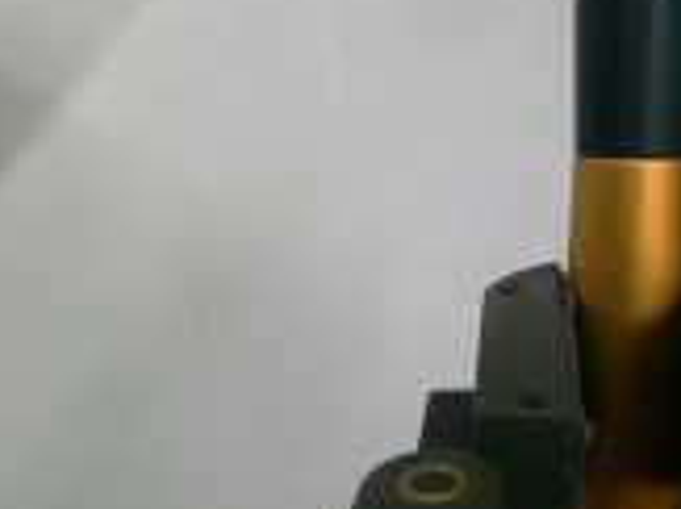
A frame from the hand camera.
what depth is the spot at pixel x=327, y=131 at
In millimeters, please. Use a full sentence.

From the lens, the spot at pixel x=327, y=131 is about 239 mm away.

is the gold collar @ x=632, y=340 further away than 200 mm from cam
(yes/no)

No.

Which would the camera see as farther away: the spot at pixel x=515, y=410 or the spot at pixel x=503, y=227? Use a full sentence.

Comparing the spot at pixel x=515, y=410 with the spot at pixel x=503, y=227, the object at greater depth is the spot at pixel x=503, y=227.

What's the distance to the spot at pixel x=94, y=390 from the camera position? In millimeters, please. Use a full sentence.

The spot at pixel x=94, y=390 lies at roughly 210 mm from the camera.

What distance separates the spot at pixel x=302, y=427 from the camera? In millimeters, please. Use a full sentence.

The spot at pixel x=302, y=427 has a depth from the camera of 205 mm.

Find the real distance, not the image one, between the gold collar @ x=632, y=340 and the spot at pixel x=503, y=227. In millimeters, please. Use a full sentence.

The distance separating the gold collar @ x=632, y=340 and the spot at pixel x=503, y=227 is roughly 145 mm.

